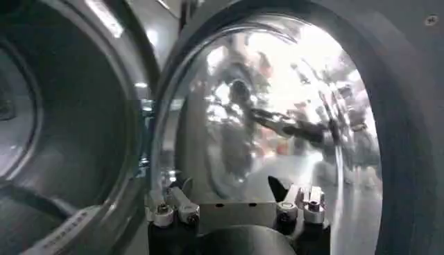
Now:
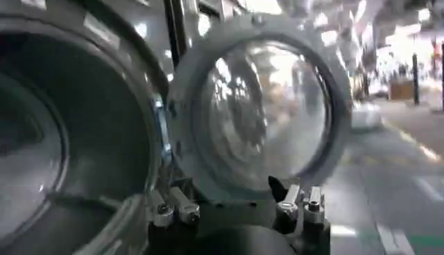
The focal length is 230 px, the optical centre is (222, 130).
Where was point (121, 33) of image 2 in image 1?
[125, 24]
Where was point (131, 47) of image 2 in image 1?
[131, 38]
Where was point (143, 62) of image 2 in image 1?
[140, 57]
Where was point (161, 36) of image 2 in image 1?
[167, 38]
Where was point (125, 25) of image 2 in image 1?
[130, 15]
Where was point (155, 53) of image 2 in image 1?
[155, 53]
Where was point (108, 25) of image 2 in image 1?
[110, 10]
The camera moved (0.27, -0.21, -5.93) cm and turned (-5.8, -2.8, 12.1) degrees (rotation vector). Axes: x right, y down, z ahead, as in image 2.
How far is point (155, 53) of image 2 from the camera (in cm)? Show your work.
Same point in image 1: (155, 53)
Lens distortion: small
Corrected for the turn = (155, 53) rotated by (5.8, 2.8, -12.1) degrees = (147, 43)
Disparity in y = 43 − 53 = -10 px
Pixels from centre = 43 − 130 = -87 px
Depth = (focal length × move down − pixels from centre × move ahead) ÷ disparity = (230 × (-0.21) − (-87) × (-5.93)) ÷ (-10) = (-48.3 − 515.91) ÷ (-10) = -564.21 ÷ (-10) = 56.4 cm
